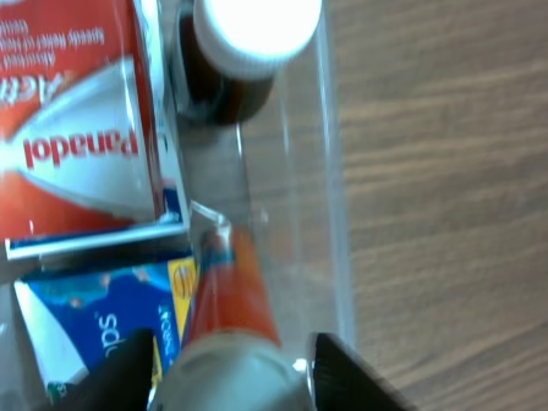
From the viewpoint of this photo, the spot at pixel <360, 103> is 0.228m away.
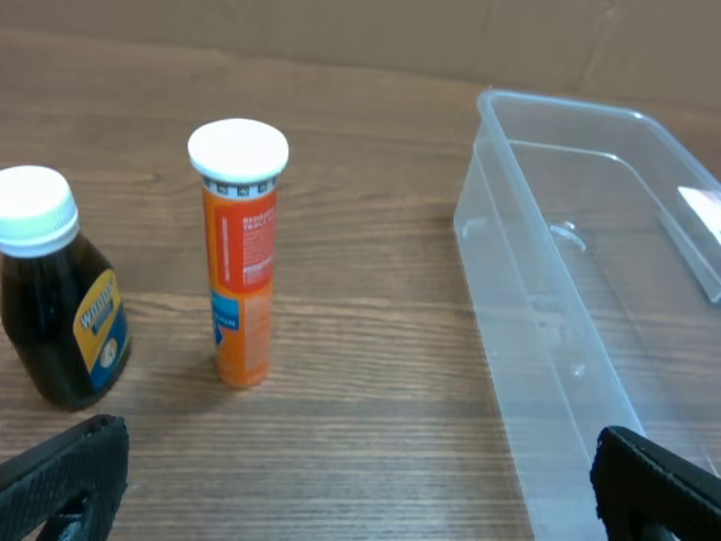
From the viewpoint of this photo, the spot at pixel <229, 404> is 0.245m away.
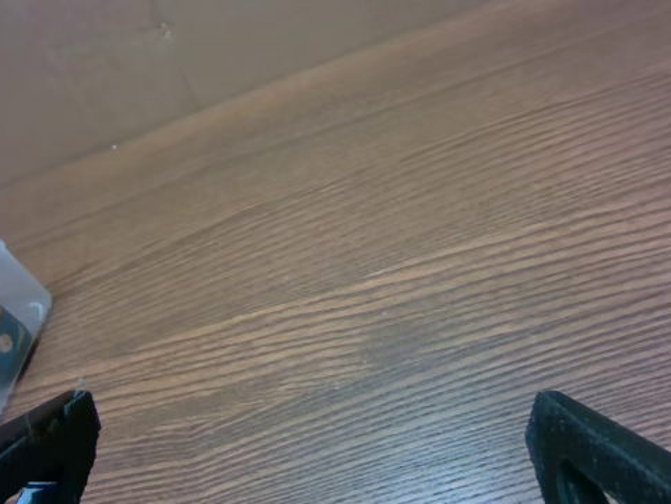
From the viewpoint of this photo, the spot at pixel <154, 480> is 0.247m away.
